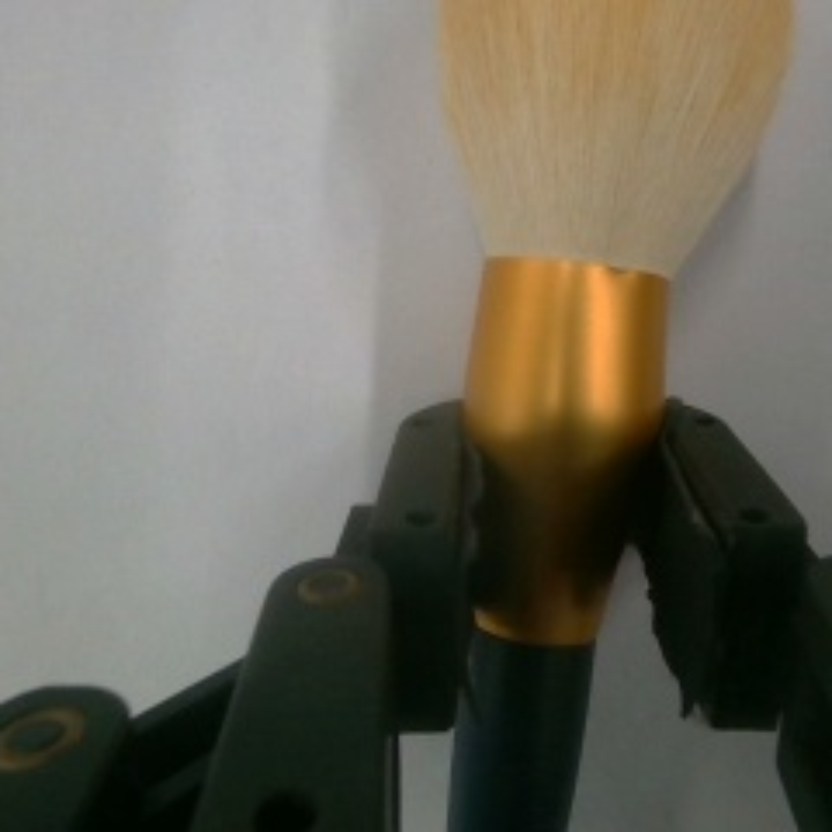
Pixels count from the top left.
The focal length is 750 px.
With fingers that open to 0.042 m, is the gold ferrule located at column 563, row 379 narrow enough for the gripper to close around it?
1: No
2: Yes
2
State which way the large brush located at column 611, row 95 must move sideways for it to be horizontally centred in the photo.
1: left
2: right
1
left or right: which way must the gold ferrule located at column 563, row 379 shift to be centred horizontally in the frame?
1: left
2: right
1
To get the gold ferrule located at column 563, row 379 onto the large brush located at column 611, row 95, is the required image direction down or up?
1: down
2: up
2
